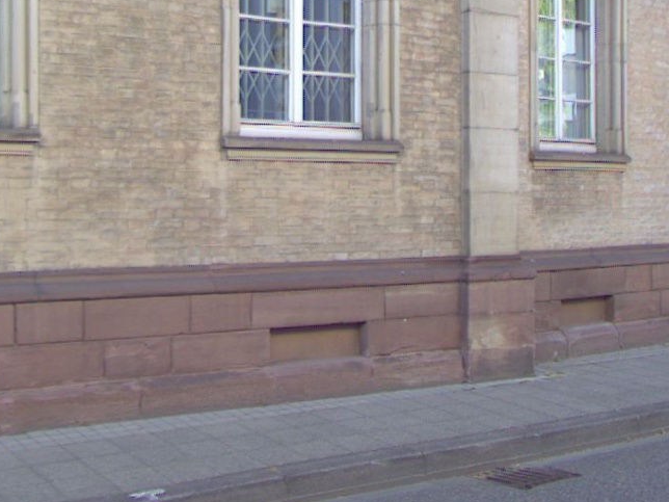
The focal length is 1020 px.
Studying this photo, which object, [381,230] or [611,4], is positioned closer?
[381,230]

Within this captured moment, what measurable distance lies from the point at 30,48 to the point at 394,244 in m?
3.17

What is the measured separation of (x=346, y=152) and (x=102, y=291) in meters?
2.19

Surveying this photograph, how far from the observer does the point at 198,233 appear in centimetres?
702

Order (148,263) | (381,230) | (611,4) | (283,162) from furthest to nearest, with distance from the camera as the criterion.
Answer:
1. (611,4)
2. (381,230)
3. (283,162)
4. (148,263)

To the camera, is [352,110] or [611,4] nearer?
[352,110]

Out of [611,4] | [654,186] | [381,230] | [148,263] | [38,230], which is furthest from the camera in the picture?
[654,186]

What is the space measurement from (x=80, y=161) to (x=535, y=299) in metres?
4.56

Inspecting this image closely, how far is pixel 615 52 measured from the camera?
10.2 metres

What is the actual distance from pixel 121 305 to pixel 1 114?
141 cm

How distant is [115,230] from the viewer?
264 inches

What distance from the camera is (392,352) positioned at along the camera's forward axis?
313 inches

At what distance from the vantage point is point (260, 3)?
25.4 ft

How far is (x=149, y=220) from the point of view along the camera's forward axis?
678 cm

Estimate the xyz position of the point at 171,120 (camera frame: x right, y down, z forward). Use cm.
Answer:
(-111, -85, 683)

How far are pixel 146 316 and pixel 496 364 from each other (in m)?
3.04

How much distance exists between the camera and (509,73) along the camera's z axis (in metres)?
8.52

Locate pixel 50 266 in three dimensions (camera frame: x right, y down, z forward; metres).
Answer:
(-1.81, 0.10, 6.40)

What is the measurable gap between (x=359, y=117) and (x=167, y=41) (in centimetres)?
176

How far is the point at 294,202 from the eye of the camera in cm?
745

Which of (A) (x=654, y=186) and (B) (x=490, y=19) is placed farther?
(A) (x=654, y=186)

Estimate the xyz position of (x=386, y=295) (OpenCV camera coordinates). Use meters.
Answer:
(0.38, 0.32, 7.83)

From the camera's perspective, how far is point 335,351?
7643 millimetres
